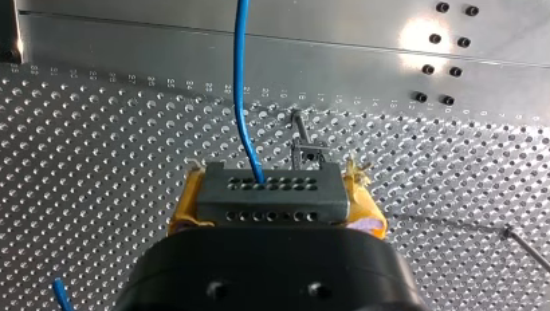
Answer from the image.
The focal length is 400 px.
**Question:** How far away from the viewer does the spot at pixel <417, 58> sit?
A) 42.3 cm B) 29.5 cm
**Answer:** A

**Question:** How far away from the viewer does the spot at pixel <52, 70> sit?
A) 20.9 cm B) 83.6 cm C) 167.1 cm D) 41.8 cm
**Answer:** D

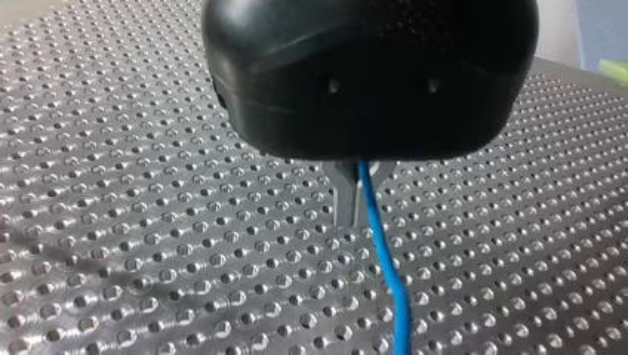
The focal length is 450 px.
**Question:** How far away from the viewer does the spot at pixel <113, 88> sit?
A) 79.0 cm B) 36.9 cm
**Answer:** B

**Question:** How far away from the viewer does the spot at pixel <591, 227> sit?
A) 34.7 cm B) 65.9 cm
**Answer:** A

